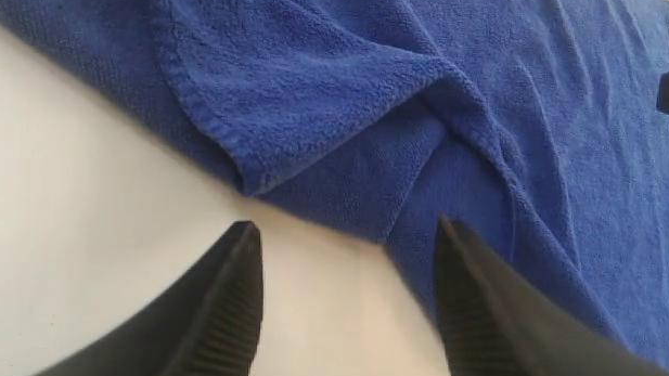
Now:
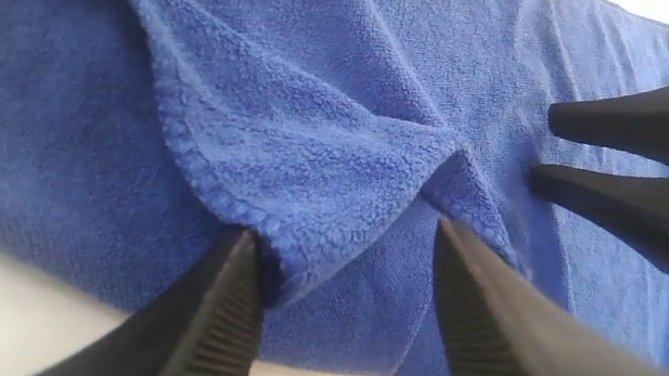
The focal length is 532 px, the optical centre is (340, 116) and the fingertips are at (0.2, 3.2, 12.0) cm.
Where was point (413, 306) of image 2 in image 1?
[402, 175]
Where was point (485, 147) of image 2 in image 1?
[482, 82]
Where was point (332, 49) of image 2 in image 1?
out of view
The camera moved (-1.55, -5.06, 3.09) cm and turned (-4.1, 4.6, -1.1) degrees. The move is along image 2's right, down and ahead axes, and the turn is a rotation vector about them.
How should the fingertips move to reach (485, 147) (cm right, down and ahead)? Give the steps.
Match in image 1: (482, 82)
Lens distortion: small
Corrected for the turn = (482, 82) rotated by (4.1, -4.6, 1.1) degrees = (439, 47)
Disparity in y = 47 - 147 = -100 px
Pixels from centre = 47 - 116 = -69 px
Depth = (focal length × move down - pixels from centre × move ahead) / disparity = (532 × (-5.06) - (-69) × 3.09) / (-100) = (-2691.92 - (-213.21)) / (-100) = -2478.71 / (-100) = 24.8 cm
Right of the camera = (x - centre x) × depth / focal length = (485 - 340) × 24.8 / 532 = 6.8 cm
Down from the camera = (y - centre y) × depth / focal length = (147 - 116) × 24.8 / 532 = 1.4 cm
Offset = (right, down, depth) - fingertips = (6.8, 1.4, 24.8) - (0.2, 3.2, 12.0) = (6.6, -1.8, 12.8) cm
Between the fingers? no
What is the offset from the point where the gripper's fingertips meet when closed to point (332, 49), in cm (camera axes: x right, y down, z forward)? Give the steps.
Match in image 1: out of view, so can't triangulate
Depth by eye ≈ 18.3 cm
Right of the camera = (x - centre x) × depth / focal length = (332 - 340) × 18.3 / 532 = -0.3 cm
Down from the camera = (y - centre y) × depth / focal length = (49 - 116) × 18.3 / 532 = -2.3 cm
Offset = (right, down, depth) - fingertips = (-0.3, -2.3, 18.3) - (0.2, 3.2, 12.0) = (-0.5, -5.5, 6.3) cm
Between the fingers? no
